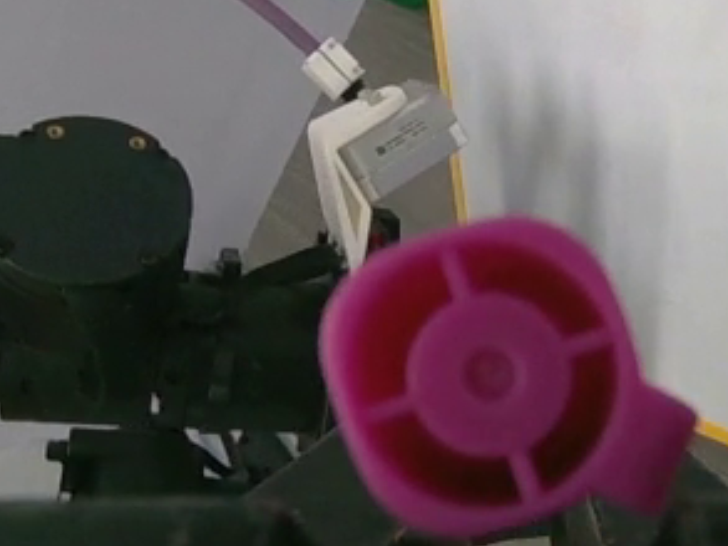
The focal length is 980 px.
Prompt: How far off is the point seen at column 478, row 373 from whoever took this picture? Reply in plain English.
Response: 0.066 metres from the camera.

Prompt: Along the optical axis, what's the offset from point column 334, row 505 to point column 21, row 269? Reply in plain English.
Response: Point column 21, row 269 is 0.186 metres farther back.

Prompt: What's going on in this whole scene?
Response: A bright pink plastic piece fills much of the lower right, close to the camera. Dark machinery sits on the left, and a grey device on a white bracket with a purple cable is near the top. Behind them are pale surfaces, one of them with a yellow edge.

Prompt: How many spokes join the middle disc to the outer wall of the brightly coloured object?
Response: Four spokes

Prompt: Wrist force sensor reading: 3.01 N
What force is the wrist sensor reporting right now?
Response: The wrist sensor is reporting 3.01 N.

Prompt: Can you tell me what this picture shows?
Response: It shows a pink plastic object with a round, spoked underside in front of dark mechanical parts and a small grey device on a white bracket.

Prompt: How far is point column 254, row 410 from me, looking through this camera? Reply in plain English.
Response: It's 0.344 metres away.

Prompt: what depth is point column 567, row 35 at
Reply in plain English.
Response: Maybe 0.364 metres.

